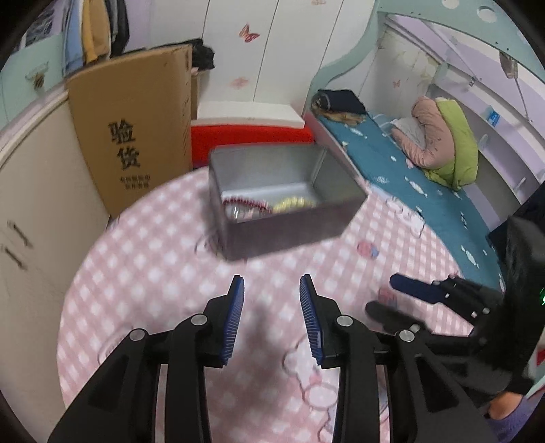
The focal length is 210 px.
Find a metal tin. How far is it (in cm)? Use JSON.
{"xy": [286, 222], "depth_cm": 17.4}
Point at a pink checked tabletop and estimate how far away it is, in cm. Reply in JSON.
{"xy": [143, 273], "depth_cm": 17.3}
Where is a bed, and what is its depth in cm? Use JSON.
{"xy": [409, 177], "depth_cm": 100.0}
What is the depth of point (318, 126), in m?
1.23
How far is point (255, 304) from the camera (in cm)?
18.1
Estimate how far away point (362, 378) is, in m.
0.05
